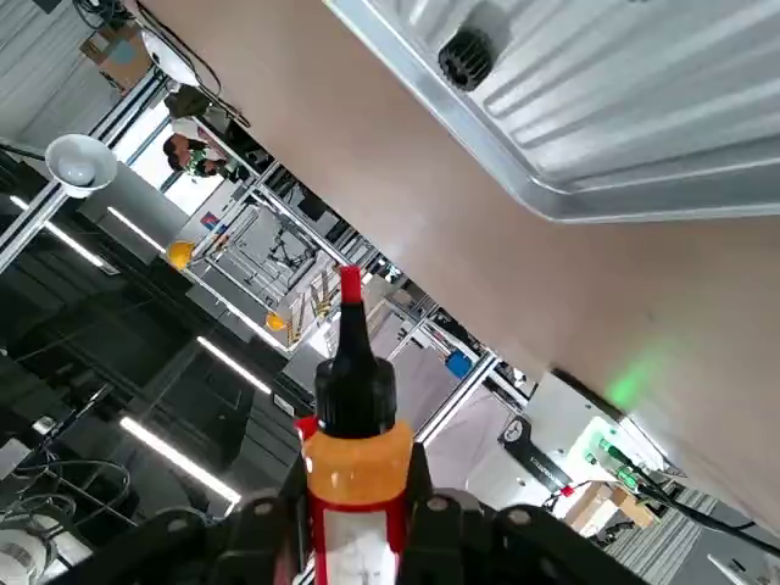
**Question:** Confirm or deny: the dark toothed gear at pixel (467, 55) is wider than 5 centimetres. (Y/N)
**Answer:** N

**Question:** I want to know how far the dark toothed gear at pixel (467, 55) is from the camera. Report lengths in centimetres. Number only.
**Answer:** 19.2

